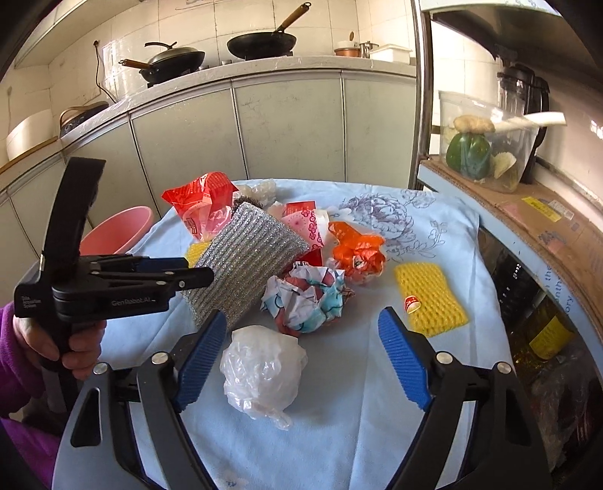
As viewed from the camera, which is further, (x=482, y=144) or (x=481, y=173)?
(x=481, y=173)

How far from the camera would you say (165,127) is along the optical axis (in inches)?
24.82

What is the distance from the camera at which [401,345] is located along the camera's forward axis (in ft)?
0.285

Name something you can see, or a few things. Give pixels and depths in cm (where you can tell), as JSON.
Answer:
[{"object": "crumpled white plastic bag", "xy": [264, 369], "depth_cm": 12.2}, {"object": "orange bag", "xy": [358, 253], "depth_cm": 20.3}, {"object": "shelf", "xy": [528, 211]}, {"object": "crumpled printed paper ball", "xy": [309, 298], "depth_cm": 17.5}]

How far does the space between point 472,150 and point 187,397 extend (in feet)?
1.545

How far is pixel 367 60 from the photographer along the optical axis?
24.79 inches

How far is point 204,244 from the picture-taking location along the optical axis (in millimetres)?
268

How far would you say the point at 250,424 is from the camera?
0.423ft

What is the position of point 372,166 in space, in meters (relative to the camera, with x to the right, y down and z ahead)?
(0.302, -0.357, 0.929)

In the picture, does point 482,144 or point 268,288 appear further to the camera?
point 482,144

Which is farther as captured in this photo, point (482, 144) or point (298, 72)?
point (298, 72)

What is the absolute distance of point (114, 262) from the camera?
0.162 m

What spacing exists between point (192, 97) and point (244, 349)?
813mm

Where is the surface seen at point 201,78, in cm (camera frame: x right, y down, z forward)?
(-33.0, -55.9, 55.6)

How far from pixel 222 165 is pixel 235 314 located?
0.729 meters

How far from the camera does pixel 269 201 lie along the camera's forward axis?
0.348 m

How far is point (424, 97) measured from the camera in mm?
349

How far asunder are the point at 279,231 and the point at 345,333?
0.109m
